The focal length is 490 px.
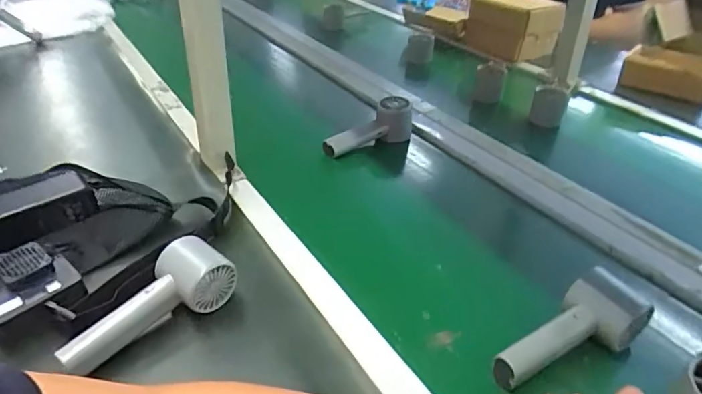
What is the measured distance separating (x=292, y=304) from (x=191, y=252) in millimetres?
110

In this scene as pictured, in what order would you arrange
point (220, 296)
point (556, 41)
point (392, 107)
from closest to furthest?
1. point (220, 296)
2. point (392, 107)
3. point (556, 41)

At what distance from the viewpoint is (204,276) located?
46.2 cm

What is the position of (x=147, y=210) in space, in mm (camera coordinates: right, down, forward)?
(-239, 15, 582)

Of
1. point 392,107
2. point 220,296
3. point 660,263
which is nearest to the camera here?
point 220,296

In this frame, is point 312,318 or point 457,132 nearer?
point 312,318

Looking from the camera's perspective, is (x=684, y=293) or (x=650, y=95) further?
(x=650, y=95)

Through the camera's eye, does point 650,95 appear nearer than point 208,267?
No

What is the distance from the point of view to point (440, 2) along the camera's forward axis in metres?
1.464

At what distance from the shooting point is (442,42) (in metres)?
1.197

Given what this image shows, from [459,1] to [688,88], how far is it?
0.673 metres

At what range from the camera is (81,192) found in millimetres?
576

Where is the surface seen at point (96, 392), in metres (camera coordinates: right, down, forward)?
(-0.137, 0.106, 0.267)

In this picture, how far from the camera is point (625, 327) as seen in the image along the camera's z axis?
429 mm

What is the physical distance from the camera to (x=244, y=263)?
544mm

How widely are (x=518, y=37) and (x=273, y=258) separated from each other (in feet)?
2.850

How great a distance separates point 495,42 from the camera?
121.6 centimetres

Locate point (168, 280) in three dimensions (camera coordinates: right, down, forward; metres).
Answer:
(-0.170, 0.077, 0.459)

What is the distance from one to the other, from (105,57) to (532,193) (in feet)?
3.090

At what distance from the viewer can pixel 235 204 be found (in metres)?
0.631

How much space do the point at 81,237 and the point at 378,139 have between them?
440 mm

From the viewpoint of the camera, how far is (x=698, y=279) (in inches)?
20.64

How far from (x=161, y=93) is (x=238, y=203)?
40.9 centimetres
